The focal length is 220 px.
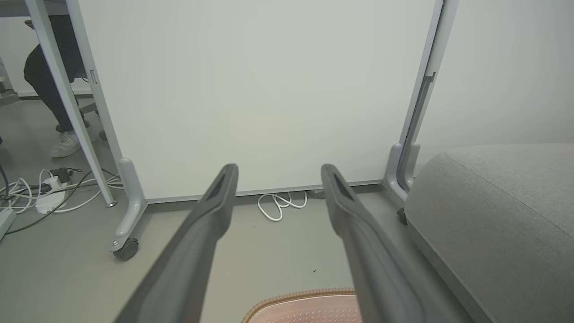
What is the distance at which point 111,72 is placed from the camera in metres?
0.557

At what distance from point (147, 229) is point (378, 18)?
3.204 feet

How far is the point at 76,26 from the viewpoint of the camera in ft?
1.608

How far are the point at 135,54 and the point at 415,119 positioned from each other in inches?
35.44

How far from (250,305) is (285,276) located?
117mm

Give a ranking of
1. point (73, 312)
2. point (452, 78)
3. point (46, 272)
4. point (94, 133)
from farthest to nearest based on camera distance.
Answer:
point (94, 133), point (452, 78), point (46, 272), point (73, 312)

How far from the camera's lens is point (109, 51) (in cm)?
53.5

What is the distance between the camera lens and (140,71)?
22.39 inches

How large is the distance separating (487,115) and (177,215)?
1231mm

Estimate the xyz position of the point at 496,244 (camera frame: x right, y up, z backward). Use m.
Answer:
(0.385, -0.165, -0.384)

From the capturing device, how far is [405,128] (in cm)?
79.4

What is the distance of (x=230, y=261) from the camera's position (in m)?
0.629

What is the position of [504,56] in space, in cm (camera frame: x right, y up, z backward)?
(74.6, 33.9, -71.1)

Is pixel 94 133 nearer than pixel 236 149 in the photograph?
No

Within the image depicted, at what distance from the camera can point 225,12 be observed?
542 millimetres

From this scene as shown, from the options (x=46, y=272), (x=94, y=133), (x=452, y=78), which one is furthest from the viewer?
(x=94, y=133)

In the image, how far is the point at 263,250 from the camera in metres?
0.665

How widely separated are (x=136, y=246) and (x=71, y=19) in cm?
61.5

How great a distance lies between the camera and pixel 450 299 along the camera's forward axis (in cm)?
53.7

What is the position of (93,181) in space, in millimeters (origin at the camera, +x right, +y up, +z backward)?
(-873, -119, -959)

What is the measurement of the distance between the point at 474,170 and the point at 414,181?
0.170 metres

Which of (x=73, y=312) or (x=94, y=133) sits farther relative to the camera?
(x=94, y=133)

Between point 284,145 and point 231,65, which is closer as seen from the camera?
point 231,65
